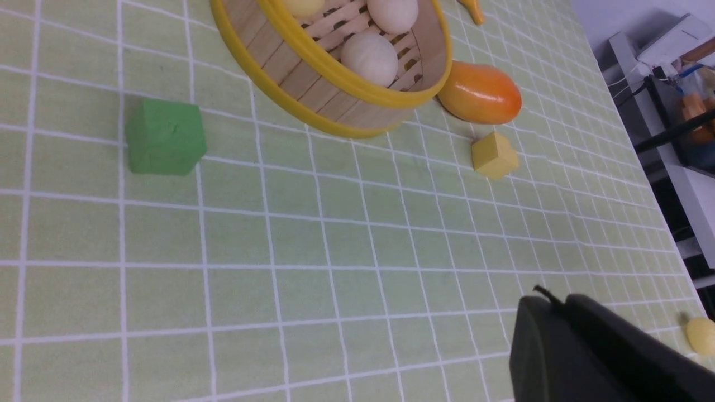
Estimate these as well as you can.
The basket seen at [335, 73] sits 382 mm from the camera.
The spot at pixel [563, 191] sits 707 mm from the camera.
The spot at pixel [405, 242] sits 461 mm from the camera.
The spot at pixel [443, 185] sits 532 mm from the camera.
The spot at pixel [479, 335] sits 477 mm from the camera.
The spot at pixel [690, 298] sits 854 mm from the camera.
